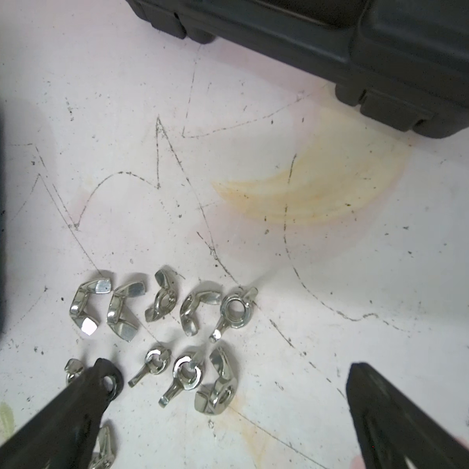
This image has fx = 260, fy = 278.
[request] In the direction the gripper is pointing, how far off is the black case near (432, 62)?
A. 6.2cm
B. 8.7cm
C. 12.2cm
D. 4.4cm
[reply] A
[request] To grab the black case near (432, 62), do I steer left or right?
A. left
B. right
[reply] B
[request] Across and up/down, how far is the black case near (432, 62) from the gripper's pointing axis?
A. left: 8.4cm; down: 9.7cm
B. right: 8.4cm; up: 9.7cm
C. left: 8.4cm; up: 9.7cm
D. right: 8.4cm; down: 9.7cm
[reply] B
